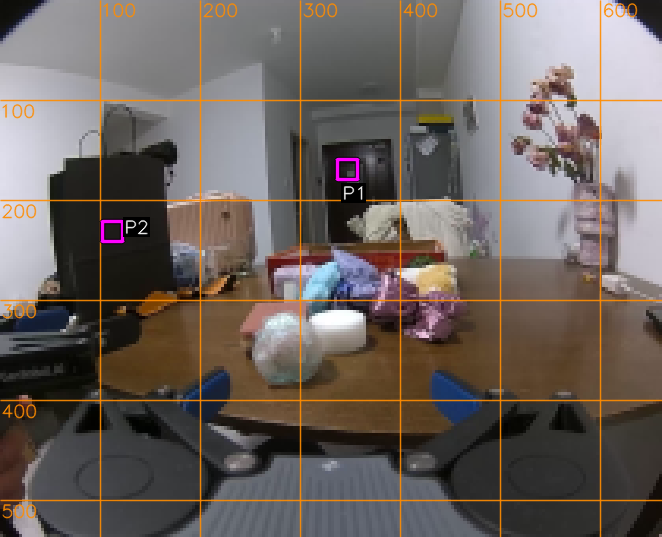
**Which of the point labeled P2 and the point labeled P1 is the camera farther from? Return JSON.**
{"estimate": "point labeled P1"}

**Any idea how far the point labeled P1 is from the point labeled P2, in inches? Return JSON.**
{"estimate_in": 189.8}

